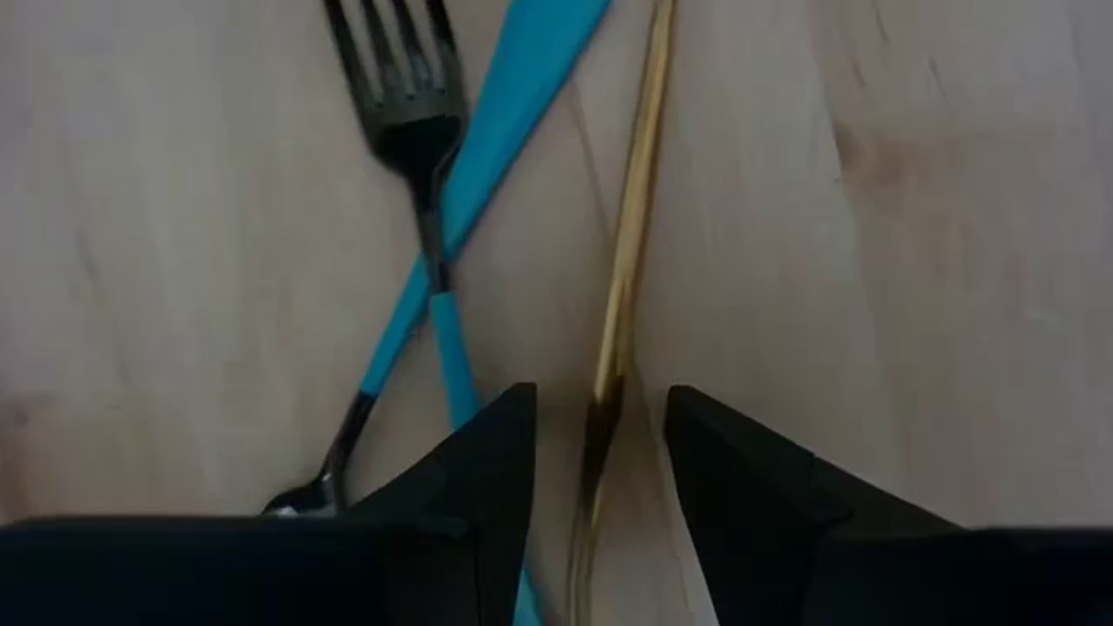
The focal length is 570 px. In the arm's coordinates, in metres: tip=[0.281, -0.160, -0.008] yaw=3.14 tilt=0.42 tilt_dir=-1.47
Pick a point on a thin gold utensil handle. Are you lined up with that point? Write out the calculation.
Thin gold utensil handle: at (628, 226)
Where the gripper would land: (612, 417)
Error right in the image ≈ 0.003 m
Error up in the image ≈ 0.037 m
Image right, in the arm's axes = (cos(yaw), sin(yaw)) = (cos(3.14), sin(3.14)) = (-1.000, 0.002)
Image up, in the arm's axes = (-sin(yaw), cos(yaw)) = (-0.002, -1.000)
Move = error right · image right + error up · image up = 0.003 · (-1.000, 0.002) + 0.037 · (-0.002, -1.000) = (-0.003, -0.037) m
Goal = tip + move = (0.281, -0.160) + (-0.003, -0.037) = (0.278, -0.197) m
Length of the move = √((-0.003)² + (-0.037)²) = 0.037 m
Lined up (within 0.02 m)? 0.037 ≥ 0.02, so no
